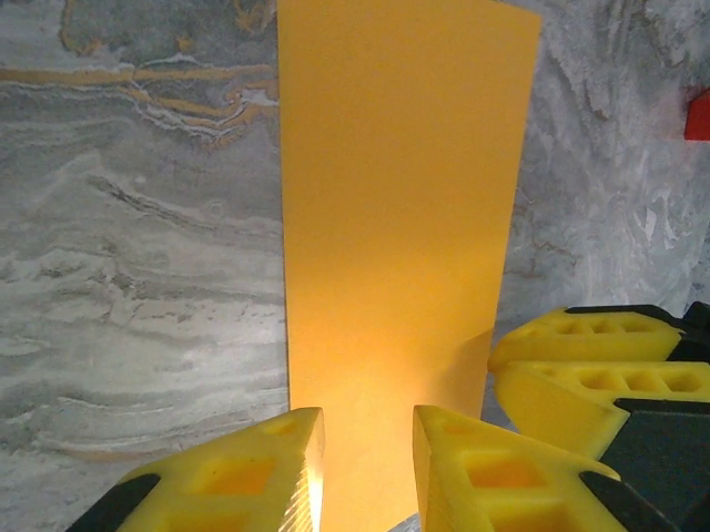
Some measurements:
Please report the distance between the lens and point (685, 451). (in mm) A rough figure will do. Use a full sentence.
The estimated depth of point (685, 451) from the camera is 121mm.

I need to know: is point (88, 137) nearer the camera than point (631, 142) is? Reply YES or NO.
YES

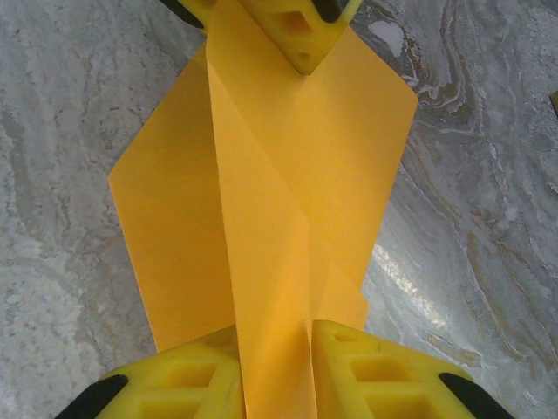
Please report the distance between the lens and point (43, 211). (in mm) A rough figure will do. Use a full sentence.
The estimated depth of point (43, 211) from the camera is 108mm.

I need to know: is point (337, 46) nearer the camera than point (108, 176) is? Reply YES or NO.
NO

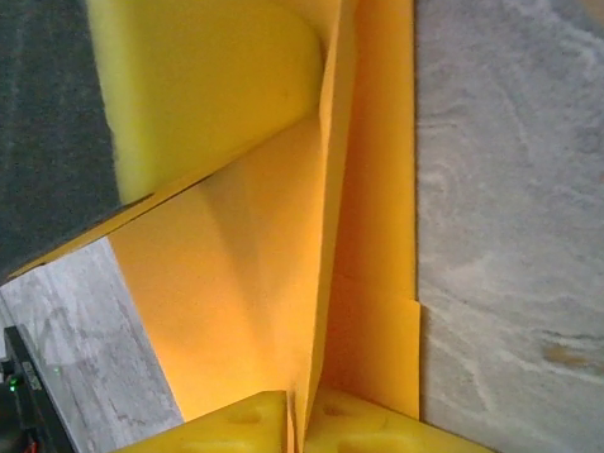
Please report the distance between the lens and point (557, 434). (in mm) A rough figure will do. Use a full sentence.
The estimated depth of point (557, 434) from the camera is 63mm.

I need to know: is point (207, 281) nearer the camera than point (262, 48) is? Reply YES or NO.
NO

